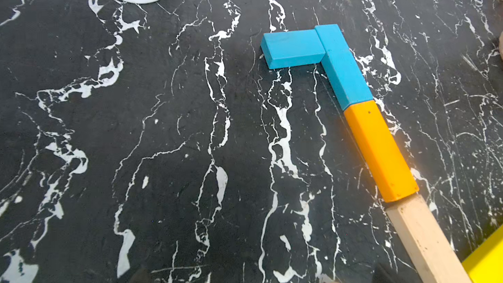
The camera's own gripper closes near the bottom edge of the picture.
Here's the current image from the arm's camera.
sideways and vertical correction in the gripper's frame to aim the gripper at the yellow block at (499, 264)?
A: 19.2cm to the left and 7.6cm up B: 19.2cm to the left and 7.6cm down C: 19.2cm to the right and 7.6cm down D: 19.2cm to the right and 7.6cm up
C
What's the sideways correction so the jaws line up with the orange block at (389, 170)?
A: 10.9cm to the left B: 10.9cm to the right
B
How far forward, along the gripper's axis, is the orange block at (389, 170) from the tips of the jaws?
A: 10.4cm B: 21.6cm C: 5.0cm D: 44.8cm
A
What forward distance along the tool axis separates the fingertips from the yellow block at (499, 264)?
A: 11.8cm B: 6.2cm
B
